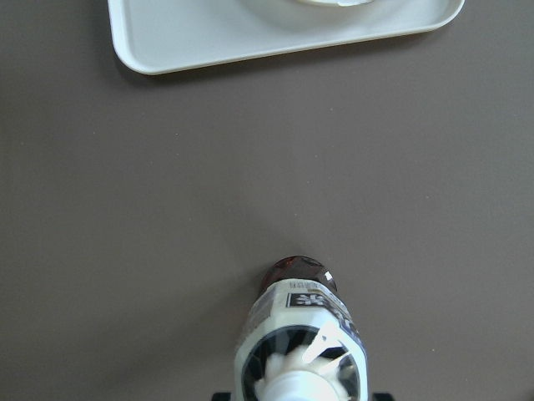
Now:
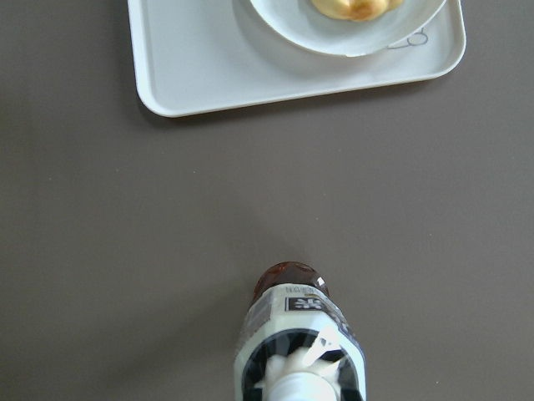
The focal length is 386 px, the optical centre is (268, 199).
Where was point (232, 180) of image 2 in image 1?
[216, 141]
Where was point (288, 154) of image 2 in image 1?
[276, 113]
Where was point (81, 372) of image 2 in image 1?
[60, 345]
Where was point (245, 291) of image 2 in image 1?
[232, 259]
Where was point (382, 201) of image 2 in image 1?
[376, 163]
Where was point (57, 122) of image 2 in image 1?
[28, 81]
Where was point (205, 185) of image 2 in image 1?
[188, 148]
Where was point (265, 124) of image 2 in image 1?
[252, 81]
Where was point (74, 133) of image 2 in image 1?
[46, 92]
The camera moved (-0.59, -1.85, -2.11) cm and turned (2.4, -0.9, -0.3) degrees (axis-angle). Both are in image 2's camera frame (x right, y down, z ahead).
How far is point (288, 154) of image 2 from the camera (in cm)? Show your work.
In image 1: (276, 113)
Lens distortion: small
With the camera's turn undone = (276, 113) rotated by (-2.4, 0.9, 0.3) degrees = (282, 130)
Parallax in y = 130 - 154 = -24 px
Pixels from centre = 130 - 199 = -69 px
Depth = (focal length · move down - pixels from centre · move ahead) / parallax = (386 · (-1.85) - (-69) · (-2.11)) / (-24) = (-714.1 - 145.59) / (-24) = -859.69 / (-24) = 35.8 cm
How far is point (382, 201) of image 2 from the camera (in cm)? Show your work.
In image 1: (376, 163)
Lens distortion: small
With the camera's turn undone = (376, 163) rotated by (-2.4, 0.9, 0.3) degrees = (382, 180)
Parallax in y = 180 - 201 = -21 px
Pixels from centre = 180 - 199 = -19 px
Depth = (focal length · move down - pixels from centre · move ahead) / parallax = (386 · (-1.85) - (-19) · (-2.11)) / (-21) = (-714.1 - 40.09) / (-21) = -754.19 / (-21) = 35.9 cm
